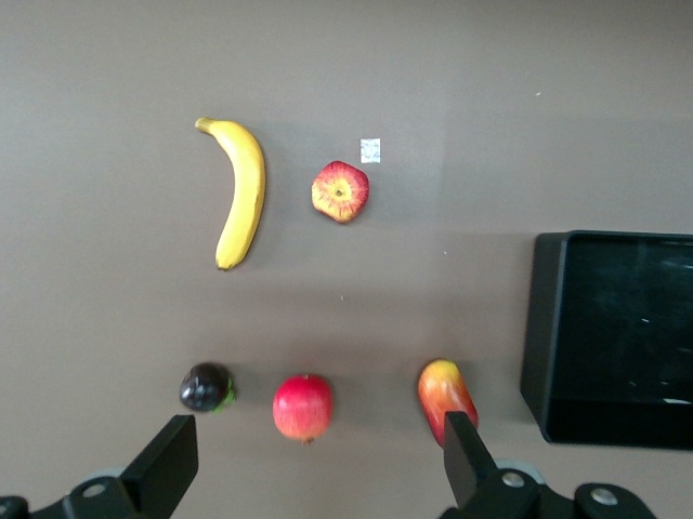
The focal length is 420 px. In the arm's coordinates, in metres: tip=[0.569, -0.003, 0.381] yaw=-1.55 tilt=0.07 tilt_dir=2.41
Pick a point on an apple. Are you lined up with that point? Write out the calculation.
Apple: pixel (341, 191)
Going straight down, the gripper lands at: (357, 269)
Offset right in the picture ≈ -0.014 m
Offset up in the picture ≈ 0.099 m
Picture right, in the arm's axes = (cos(yaw), sin(yaw)) = (cos(-1.55), sin(-1.55)) = (0.021, -1.000)
Picture up, in the arm's axes = (-sin(yaw), cos(yaw)) = (1.000, 0.021)
Move = offset right * picture right + offset up * picture up = -0.014 * (0.021, -1.000) + 0.099 * (1.000, 0.021) = (0.099, 0.016) m
New position = tip + move = (0.569, -0.003) + (0.099, 0.016) = (0.668, 0.013) m
Distance to move = sqrt(0.099^2 + 0.016^2) = 0.100 m
Lined up (within 0.02 m)? 0.100 >= 0.02, so no
